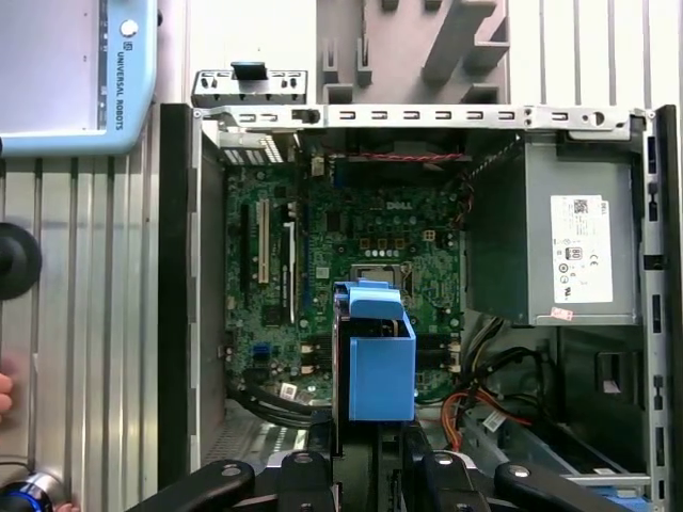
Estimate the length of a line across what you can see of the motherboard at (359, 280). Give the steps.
Real span ~ 24.2 cm
Opposite edges: (226, 280), (459, 280)
Span in the image = 459 - 226 = 233 px
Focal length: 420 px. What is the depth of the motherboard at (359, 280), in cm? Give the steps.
Depth = focal length * real span / span in the image = 420 * 24.2 / 233 = 43.6 cm
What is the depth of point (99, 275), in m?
0.45
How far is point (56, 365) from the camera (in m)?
0.45
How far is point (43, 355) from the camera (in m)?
0.45
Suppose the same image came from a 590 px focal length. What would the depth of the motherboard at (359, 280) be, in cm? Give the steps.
Depth = focal length * real span / span in the image = 590 * 24.2 / 233 = 61.3 cm
